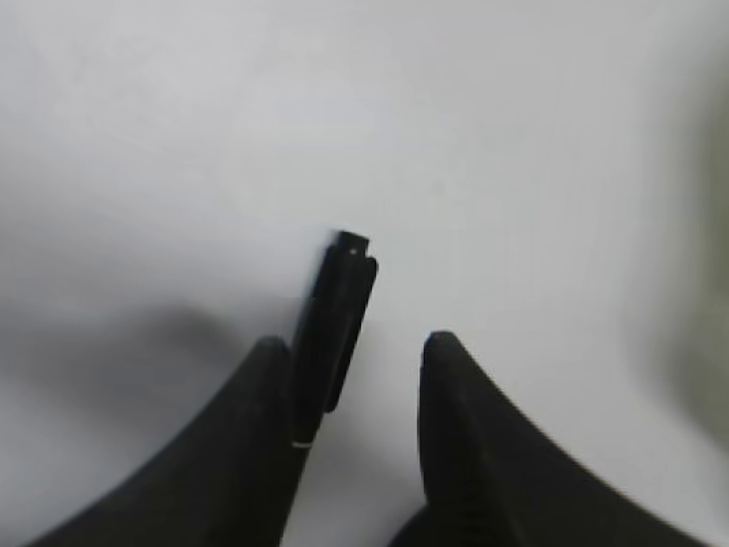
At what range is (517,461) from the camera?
0.08 metres

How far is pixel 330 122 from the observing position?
0.15 metres

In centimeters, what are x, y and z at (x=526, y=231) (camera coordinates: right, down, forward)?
(4.2, -1.1, 17.3)

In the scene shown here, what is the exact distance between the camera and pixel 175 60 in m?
0.14

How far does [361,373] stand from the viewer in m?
0.17

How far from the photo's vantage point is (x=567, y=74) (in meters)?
0.17

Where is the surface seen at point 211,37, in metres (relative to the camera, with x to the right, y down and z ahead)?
(-0.033, -0.052, 0.145)

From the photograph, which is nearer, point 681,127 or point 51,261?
point 51,261

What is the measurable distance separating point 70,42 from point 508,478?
0.12 meters

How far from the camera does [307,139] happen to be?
15.4cm

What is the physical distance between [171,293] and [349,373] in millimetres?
46

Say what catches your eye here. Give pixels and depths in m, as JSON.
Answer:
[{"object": "pen", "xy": [334, 332], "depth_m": 0.154}]

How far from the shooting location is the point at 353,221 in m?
0.16

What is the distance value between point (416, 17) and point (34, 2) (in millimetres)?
83

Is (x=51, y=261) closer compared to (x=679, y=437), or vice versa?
(x=51, y=261)

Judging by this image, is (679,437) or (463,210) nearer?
(463,210)

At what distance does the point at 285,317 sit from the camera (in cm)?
15.8

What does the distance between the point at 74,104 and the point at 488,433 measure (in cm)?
10.8
